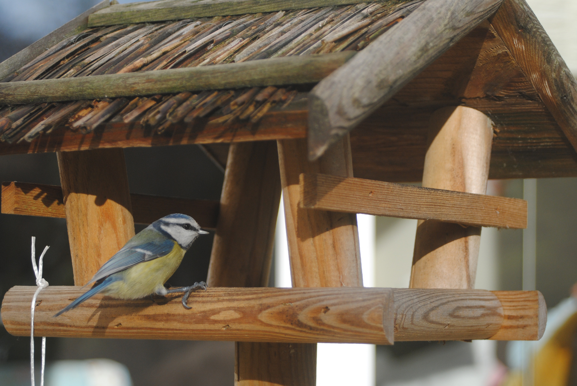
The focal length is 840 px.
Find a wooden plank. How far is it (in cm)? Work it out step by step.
Pixel: (410, 201)
Opposite edges: (301, 189), (526, 215)
Span in pixels = sqrt((526 - 301)^2 + (215 - 189)^2) = 226 px
True span ≈ 17.0 cm
Distance = focal length * true span / span in pixels = 840 * 17.0 / 226 = 63.2 cm
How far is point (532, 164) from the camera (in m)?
0.862
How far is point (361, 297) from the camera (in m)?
0.565
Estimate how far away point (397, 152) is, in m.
0.890
